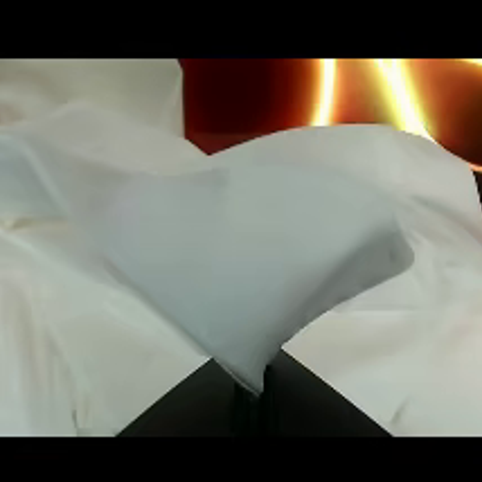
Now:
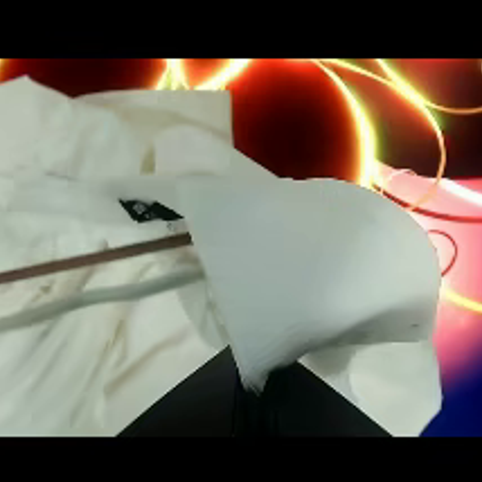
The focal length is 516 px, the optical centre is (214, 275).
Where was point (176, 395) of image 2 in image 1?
on the gripper
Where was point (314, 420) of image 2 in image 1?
on the gripper
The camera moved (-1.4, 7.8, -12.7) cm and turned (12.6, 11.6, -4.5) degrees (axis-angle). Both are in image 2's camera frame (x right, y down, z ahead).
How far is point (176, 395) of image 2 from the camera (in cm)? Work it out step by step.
Match in image 1: it moves with the camera, so can't triangulate
Depth ≈ 12.7 cm
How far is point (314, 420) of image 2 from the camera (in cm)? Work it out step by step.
Match in image 1: it moves with the camera, so can't triangulate
Depth ≈ 11.4 cm
